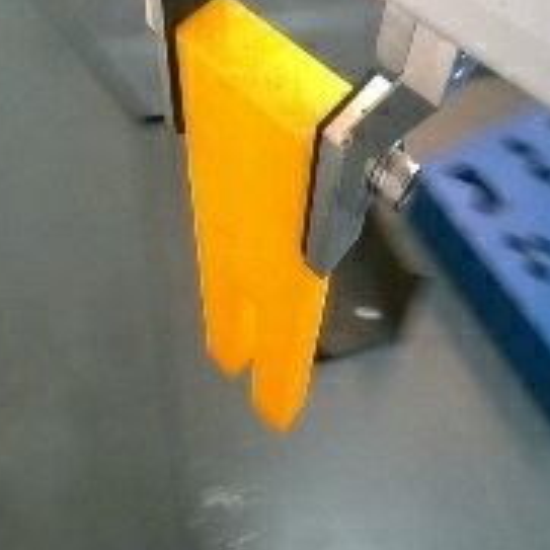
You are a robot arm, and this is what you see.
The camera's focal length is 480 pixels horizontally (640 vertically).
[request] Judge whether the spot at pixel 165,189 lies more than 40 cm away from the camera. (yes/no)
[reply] yes
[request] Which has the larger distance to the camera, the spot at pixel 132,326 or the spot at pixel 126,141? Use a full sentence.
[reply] Depth comparison of the spot at pixel 132,326 and the spot at pixel 126,141: the farther is the spot at pixel 126,141.
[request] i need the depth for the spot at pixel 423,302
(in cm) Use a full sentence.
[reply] In camera coordinates, the spot at pixel 423,302 has a depth of 48.6 cm.
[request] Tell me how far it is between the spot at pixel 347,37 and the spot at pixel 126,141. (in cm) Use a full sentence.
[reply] The vector from the spot at pixel 347,37 to the spot at pixel 126,141 has a length of 30.5 cm.
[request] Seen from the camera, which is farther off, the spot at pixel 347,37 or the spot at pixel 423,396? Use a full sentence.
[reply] Ranking the spot at pixel 347,37 and the spot at pixel 423,396 by depth, the farther comes out as the spot at pixel 347,37.
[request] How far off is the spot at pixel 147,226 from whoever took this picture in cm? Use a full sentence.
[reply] The z-distance from the camera to the spot at pixel 147,226 is 49.8 cm.
